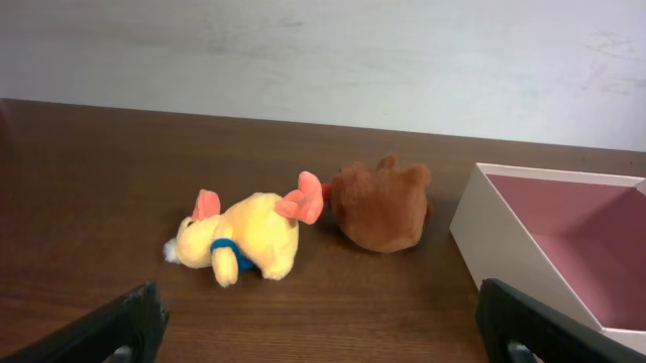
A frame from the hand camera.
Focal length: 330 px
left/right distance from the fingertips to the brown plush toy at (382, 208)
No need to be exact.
right by 6 centimetres

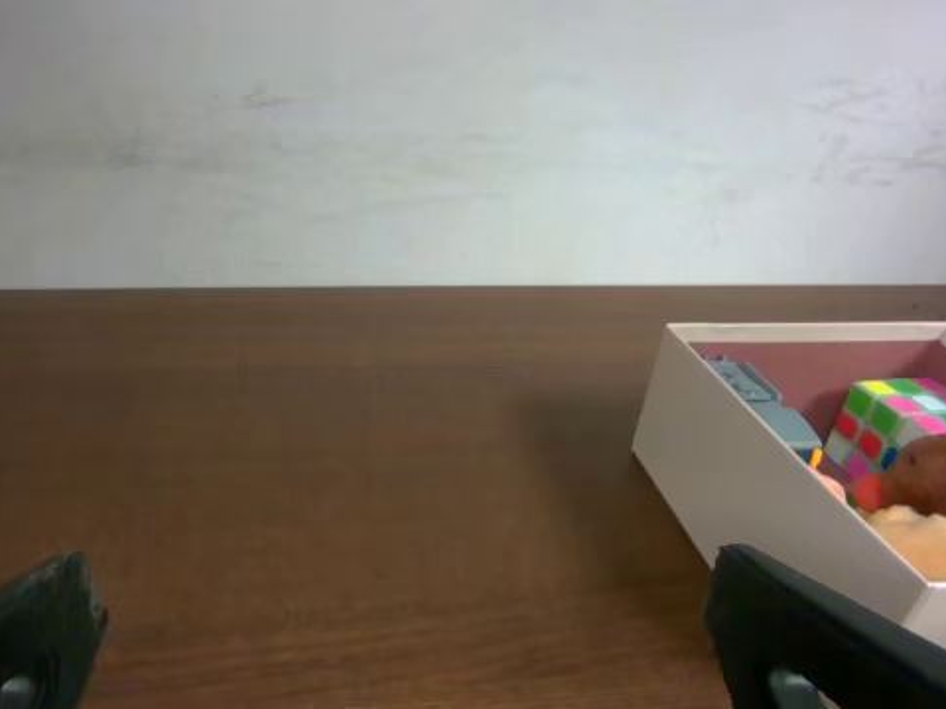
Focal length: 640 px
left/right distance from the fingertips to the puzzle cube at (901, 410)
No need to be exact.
right by 29 centimetres

